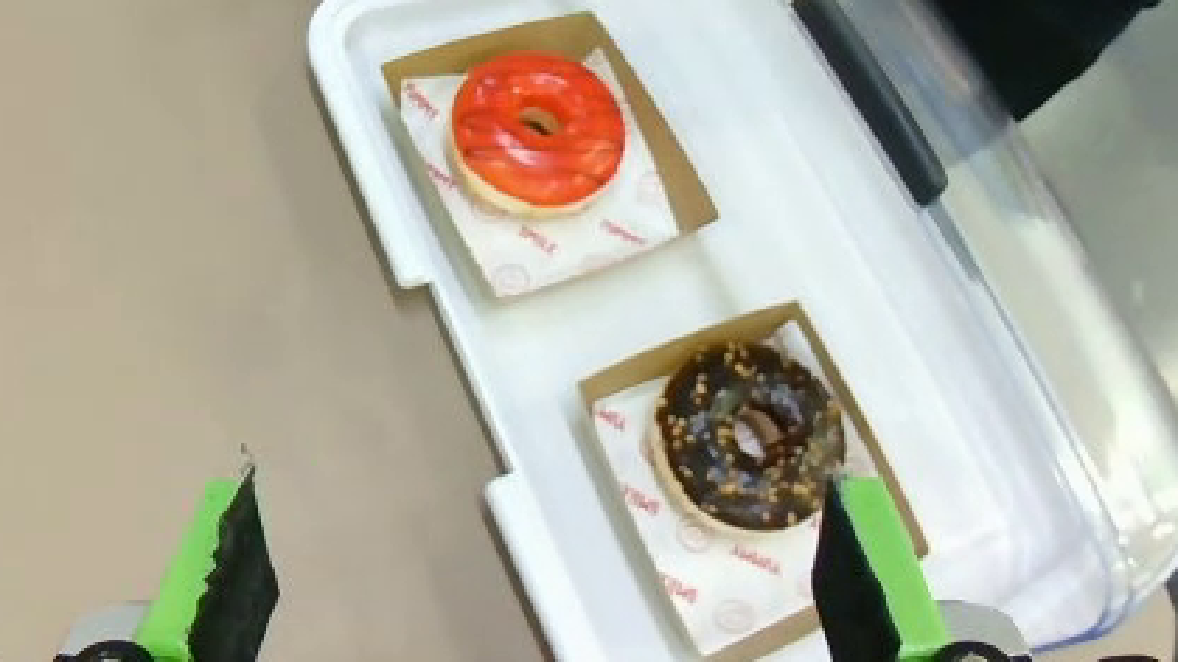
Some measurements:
**If you numbered the chocolate donut at (747, 436) and the red donut at (534, 119) from left to right, which would get number 1: the chocolate donut at (747, 436) or the red donut at (534, 119)? Answer in JSON.**
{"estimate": "the red donut"}

**Were the wrist camera rolled upside down about its lens axis, would the chocolate donut at (747, 436) show up to the right or left of the red donut at (534, 119)? Answer in JSON.**
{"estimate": "left"}

**If the screen darkens row by row starting at the top, which of the red donut at (534, 119) or the chocolate donut at (747, 436) goes dark first? Answer in JSON.**
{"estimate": "the red donut"}

